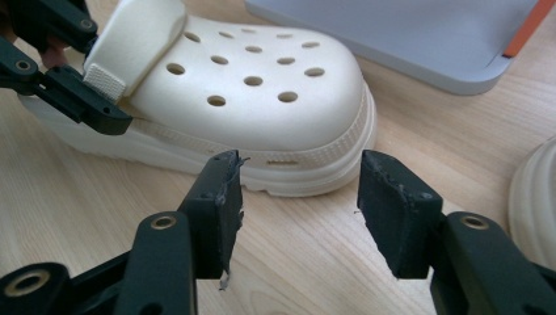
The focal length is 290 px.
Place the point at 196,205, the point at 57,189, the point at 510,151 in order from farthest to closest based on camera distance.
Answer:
the point at 57,189 → the point at 510,151 → the point at 196,205

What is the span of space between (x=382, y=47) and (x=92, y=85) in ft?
0.63

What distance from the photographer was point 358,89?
14.8 cm

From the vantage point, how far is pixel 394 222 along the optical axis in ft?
0.25

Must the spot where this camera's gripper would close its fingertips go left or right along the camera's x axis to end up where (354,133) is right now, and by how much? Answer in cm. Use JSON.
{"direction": "right", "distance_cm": 3.2}

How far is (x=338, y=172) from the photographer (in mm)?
161

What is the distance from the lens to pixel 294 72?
149 millimetres

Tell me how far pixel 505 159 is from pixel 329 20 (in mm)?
167

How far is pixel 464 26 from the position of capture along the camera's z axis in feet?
0.67

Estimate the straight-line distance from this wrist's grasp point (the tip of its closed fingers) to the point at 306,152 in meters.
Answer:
0.03

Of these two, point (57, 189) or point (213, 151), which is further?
point (57, 189)

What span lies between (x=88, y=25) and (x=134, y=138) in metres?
0.07

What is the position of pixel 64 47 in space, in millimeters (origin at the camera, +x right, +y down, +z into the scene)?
(-127, -66, 170)

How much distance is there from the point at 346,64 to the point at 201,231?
11.8 cm

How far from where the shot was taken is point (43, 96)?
0.14 meters

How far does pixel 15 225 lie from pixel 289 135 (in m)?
0.24

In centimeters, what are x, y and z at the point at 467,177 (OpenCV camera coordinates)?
(11.0, 1.2, 16.3)

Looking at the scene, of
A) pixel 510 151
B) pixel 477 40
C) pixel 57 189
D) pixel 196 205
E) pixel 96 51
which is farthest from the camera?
pixel 57 189

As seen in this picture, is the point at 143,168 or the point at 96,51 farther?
the point at 143,168

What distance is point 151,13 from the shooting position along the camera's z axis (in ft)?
0.48

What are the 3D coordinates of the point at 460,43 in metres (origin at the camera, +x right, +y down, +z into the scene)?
(0.128, -0.079, 0.197)

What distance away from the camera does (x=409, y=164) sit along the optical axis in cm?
17.5

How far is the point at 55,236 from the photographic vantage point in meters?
0.21

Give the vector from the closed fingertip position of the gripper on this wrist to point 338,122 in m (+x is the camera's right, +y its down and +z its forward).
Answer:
(0.022, -0.024, 0.029)

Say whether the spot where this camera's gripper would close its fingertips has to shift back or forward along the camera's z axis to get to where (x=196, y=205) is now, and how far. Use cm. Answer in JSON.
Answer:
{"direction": "back", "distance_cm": 4.3}

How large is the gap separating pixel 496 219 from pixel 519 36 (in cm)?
11.5
